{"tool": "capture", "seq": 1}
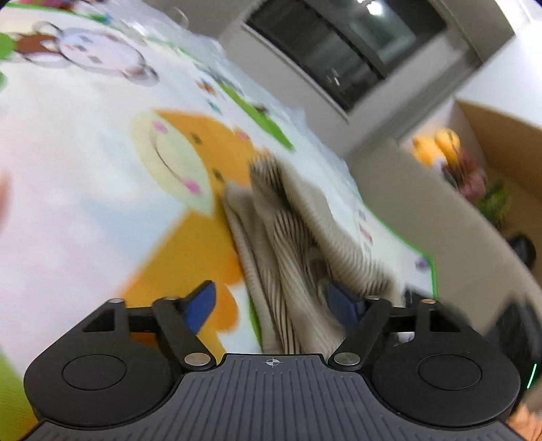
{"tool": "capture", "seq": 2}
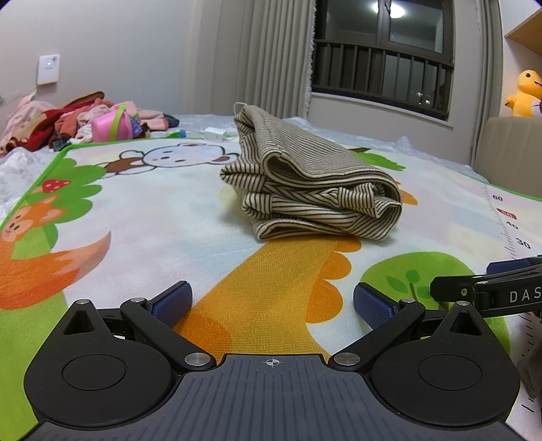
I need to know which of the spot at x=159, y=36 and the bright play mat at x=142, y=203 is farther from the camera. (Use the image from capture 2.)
the spot at x=159, y=36

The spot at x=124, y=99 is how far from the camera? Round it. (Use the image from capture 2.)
about 123 cm

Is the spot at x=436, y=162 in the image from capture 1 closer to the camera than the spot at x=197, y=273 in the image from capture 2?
no

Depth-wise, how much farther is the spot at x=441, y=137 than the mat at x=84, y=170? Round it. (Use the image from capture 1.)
about 97 cm

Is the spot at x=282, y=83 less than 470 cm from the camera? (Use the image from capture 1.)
yes

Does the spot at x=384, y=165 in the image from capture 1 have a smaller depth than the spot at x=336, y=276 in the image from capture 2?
no

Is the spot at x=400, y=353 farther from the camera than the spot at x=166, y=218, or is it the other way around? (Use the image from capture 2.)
the spot at x=166, y=218

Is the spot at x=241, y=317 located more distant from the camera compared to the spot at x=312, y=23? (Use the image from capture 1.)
no

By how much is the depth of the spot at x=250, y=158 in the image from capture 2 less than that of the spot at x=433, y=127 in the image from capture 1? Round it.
100 cm

